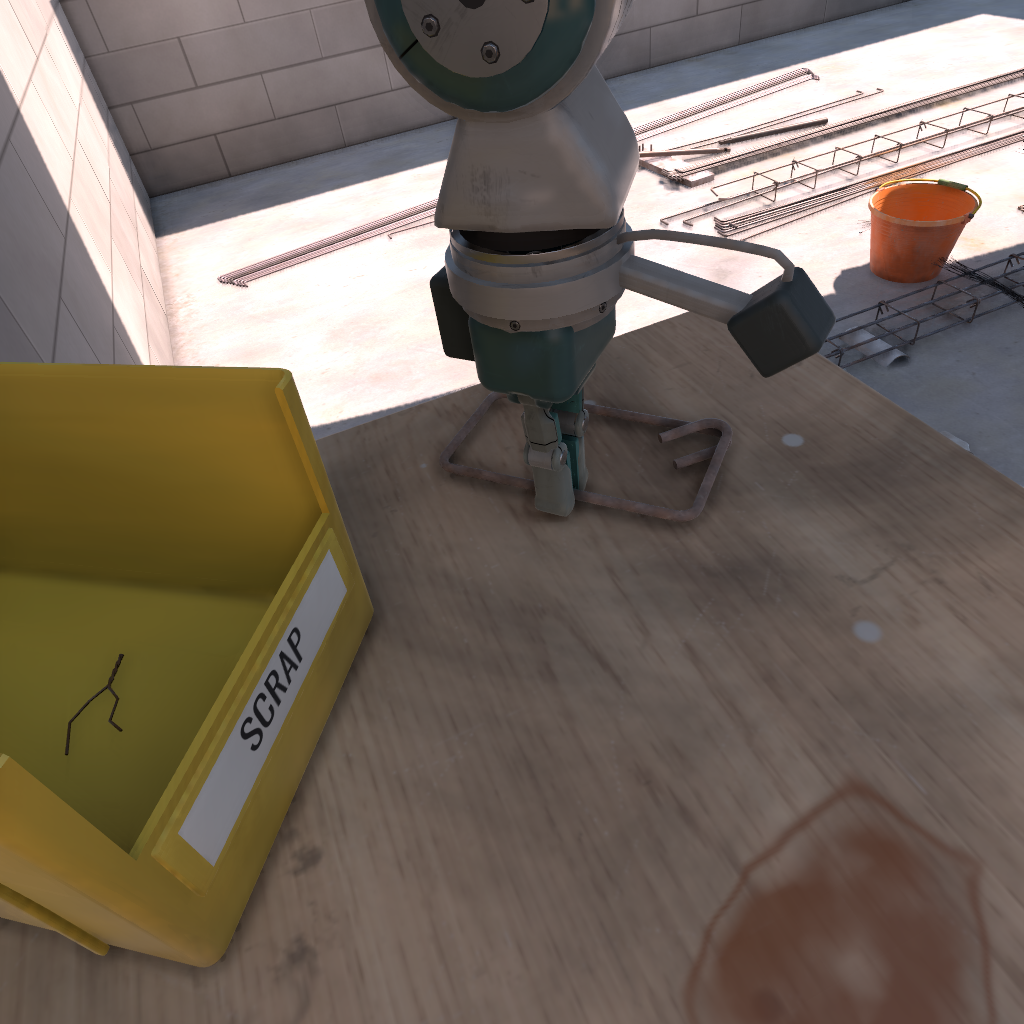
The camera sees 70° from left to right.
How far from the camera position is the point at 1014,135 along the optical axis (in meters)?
2.80

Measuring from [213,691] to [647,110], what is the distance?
3952 mm

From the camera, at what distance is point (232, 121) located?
11.381 feet

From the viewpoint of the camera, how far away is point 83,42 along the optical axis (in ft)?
10.11

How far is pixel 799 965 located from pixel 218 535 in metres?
0.26

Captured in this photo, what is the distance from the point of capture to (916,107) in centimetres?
309.8

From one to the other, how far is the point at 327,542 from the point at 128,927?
128 mm

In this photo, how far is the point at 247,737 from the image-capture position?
224mm

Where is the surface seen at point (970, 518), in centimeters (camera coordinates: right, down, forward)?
(20.3, 0.3, 31.9)

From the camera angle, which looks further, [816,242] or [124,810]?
[816,242]

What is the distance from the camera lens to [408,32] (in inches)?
7.70

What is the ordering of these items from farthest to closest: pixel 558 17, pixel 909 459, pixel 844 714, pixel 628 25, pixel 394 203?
1. pixel 628 25
2. pixel 394 203
3. pixel 909 459
4. pixel 844 714
5. pixel 558 17

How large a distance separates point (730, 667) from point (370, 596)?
0.16m

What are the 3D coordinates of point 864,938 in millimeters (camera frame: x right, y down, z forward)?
(103, 124, 210)

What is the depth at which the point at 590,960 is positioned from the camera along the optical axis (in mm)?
215

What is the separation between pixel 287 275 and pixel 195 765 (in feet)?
9.08

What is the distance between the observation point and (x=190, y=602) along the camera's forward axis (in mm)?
334

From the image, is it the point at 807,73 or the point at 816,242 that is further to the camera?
the point at 807,73

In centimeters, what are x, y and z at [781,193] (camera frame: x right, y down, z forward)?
(100.2, -118.4, 268.6)

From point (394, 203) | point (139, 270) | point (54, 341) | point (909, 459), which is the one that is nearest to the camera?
point (909, 459)

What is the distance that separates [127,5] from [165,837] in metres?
3.95

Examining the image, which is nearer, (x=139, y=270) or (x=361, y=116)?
(x=139, y=270)

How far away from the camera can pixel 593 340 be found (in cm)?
28.1
